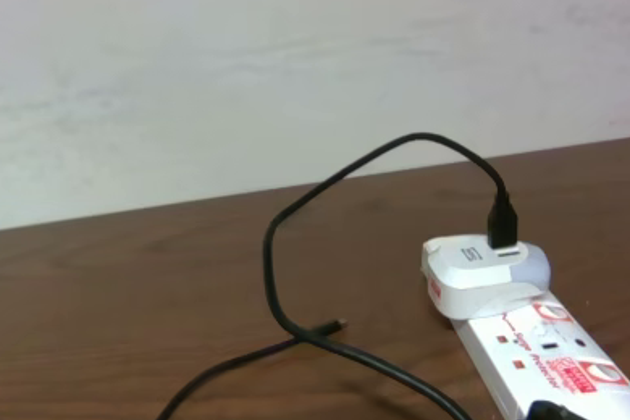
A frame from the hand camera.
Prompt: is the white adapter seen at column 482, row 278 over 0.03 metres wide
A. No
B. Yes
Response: B

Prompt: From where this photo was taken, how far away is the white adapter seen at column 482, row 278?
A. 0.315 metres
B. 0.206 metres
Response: A

